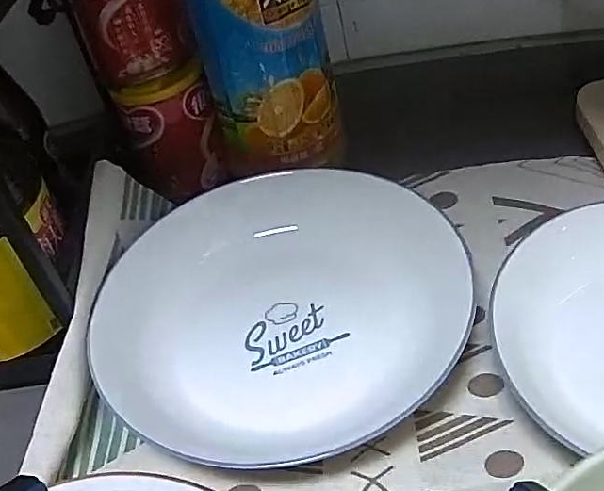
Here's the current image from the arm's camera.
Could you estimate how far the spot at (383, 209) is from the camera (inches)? Looks like 16.2 in.
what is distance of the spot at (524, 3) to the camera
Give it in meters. The spot at (524, 3) sits about 0.496 m away.
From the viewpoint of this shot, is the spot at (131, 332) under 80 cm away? Yes
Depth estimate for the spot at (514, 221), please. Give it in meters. Around 0.426 m.
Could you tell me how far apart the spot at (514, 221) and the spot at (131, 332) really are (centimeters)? Approximately 24.0 cm.
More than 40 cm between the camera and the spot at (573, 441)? No
